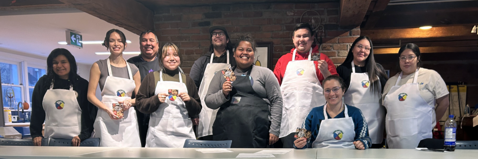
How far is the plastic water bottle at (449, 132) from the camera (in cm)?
232.4
